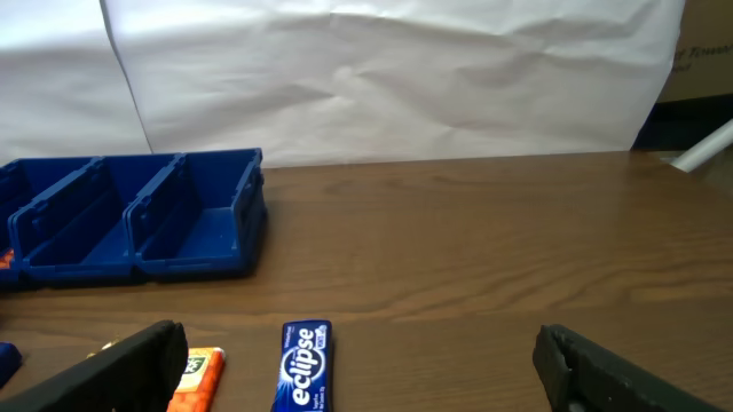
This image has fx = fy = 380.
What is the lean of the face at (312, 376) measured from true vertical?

85 deg

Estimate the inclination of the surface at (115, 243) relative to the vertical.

89 deg

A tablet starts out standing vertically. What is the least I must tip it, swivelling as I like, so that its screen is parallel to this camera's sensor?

30 deg

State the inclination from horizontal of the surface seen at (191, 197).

88 deg

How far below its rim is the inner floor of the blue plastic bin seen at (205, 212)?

7.9 centimeters

